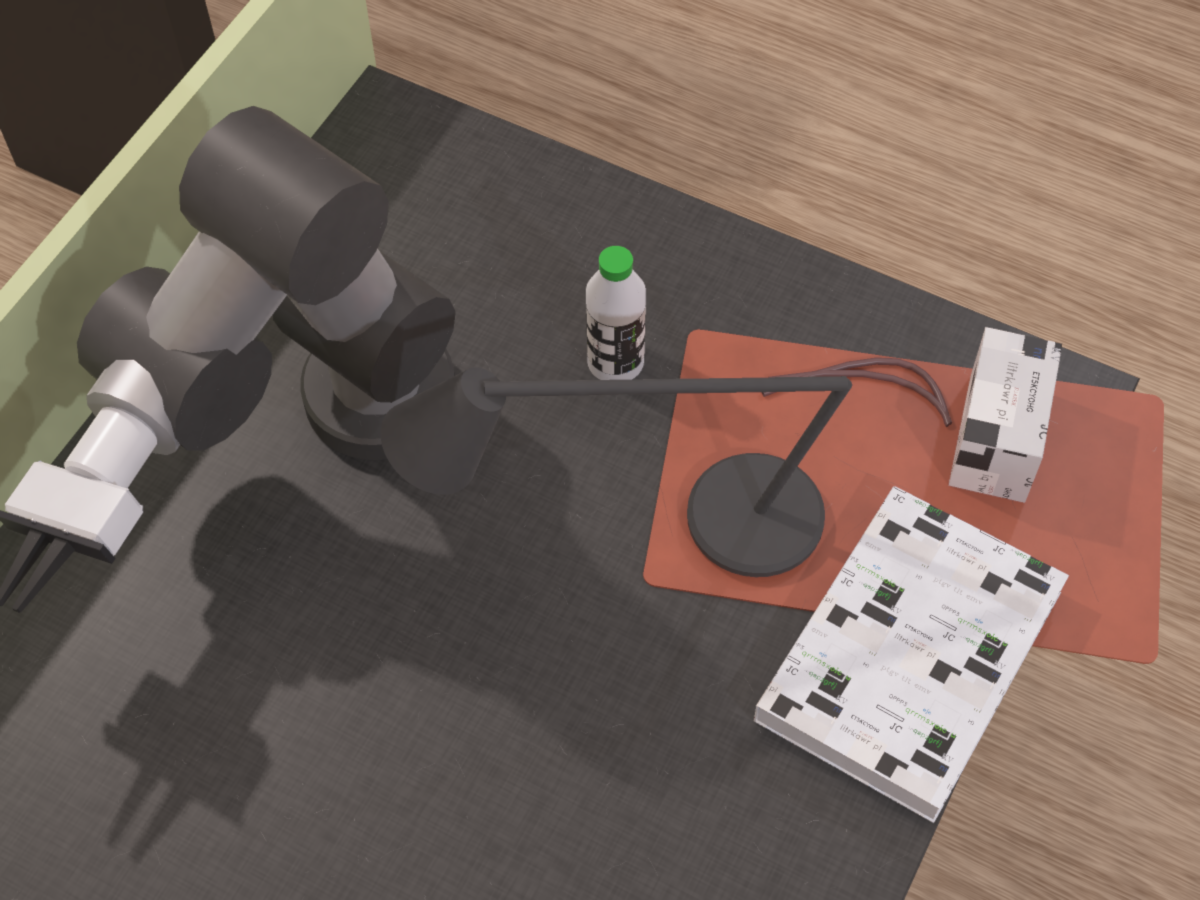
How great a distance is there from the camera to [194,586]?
1.624 metres

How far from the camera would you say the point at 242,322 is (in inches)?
57.07

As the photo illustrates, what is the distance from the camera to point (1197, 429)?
257.2cm

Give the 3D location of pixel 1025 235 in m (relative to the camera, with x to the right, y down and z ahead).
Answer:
(0.643, -0.324, 2.752)

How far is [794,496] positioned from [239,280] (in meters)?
0.539

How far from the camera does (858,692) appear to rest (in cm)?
152.8

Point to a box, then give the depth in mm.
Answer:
(1006,415), 1613 mm

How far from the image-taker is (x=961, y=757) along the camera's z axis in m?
1.498

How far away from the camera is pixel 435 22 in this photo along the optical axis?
298.6 cm

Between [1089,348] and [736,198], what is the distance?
57.4cm

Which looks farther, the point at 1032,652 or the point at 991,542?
the point at 1032,652

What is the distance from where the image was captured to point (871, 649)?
154.8cm

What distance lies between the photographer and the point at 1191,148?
283.7cm

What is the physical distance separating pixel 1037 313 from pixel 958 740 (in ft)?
4.262

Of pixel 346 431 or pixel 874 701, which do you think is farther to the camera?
pixel 346 431

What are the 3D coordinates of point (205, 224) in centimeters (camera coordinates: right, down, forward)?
(-30.3, -17.3, 139.9)

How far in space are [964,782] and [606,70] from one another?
128.7 centimetres

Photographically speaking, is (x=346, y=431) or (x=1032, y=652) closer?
(x=346, y=431)
